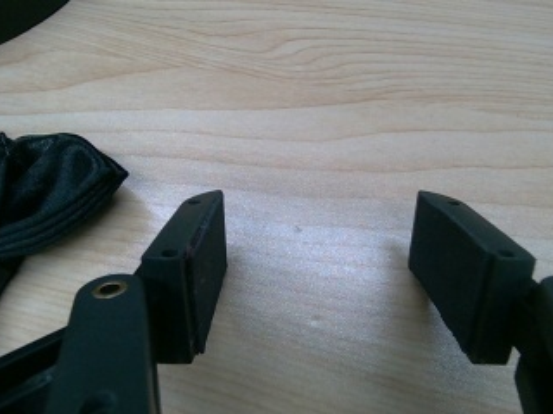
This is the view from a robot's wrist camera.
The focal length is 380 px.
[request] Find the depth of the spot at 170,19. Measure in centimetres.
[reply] 17cm.
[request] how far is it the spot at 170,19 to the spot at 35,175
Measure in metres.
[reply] 0.10m.
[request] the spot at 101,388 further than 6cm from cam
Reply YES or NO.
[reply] NO.
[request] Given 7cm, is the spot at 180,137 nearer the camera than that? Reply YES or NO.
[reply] NO.
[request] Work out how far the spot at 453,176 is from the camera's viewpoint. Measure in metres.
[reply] 0.12m.
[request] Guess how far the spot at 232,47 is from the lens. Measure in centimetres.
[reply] 15cm.
